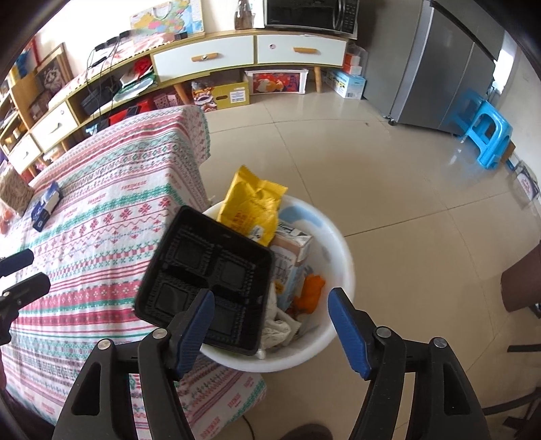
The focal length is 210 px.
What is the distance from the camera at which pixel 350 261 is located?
19.3cm

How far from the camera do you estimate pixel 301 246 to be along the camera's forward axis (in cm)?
22.4

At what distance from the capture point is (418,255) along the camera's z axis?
0.536 m

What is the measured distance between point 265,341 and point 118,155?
0.358 metres

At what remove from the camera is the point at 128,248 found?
19.2 cm

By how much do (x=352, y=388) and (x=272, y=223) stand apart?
450 mm

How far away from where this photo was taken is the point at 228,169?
669mm

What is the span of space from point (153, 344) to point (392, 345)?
92 millimetres

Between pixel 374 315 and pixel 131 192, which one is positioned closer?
pixel 131 192

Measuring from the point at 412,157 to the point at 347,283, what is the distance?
910mm

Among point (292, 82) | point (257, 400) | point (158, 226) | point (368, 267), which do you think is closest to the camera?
point (158, 226)

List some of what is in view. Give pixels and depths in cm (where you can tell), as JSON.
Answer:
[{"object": "round white basin", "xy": [342, 244], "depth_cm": 20.2}, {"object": "orange peel", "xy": [309, 293], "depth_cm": 25.3}, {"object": "ribbed black tray", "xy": [206, 284]}]

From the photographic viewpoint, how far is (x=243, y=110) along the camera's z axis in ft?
2.832

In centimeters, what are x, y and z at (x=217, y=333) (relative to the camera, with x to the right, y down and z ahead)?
(-4.8, 8.4, 16.6)

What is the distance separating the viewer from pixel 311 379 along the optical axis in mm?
392

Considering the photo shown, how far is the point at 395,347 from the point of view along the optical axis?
6.1 cm

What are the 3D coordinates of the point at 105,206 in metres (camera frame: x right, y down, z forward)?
(-0.225, -0.042, 0.213)

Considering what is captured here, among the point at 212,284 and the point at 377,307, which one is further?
the point at 377,307
